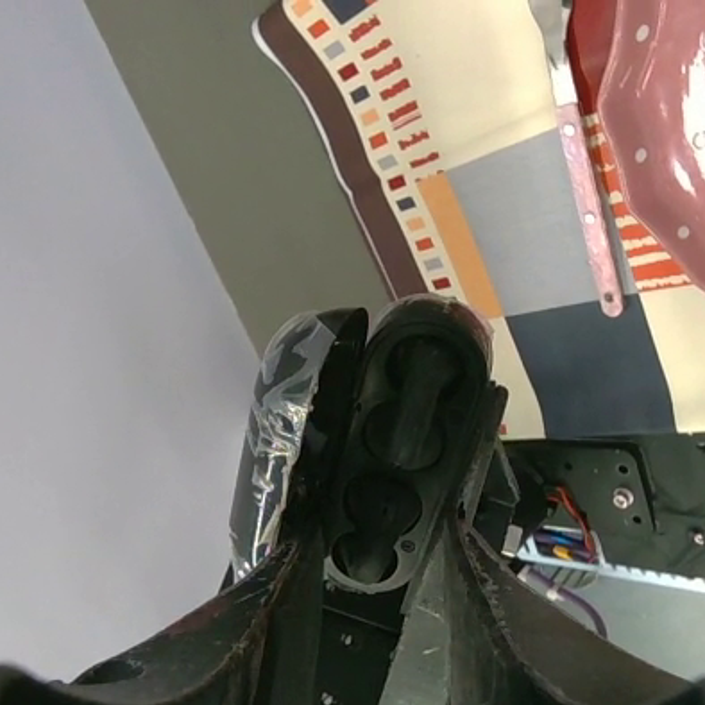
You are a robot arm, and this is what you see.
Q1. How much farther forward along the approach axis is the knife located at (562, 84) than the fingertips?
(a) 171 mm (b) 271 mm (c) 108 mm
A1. (b) 271 mm

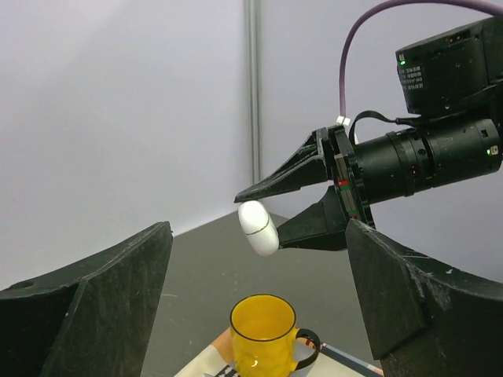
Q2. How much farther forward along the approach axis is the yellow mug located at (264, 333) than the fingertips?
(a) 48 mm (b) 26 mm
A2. (a) 48 mm

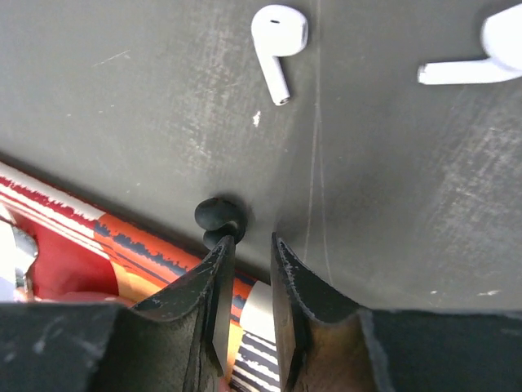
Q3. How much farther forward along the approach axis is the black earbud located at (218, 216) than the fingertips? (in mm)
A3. 7 mm

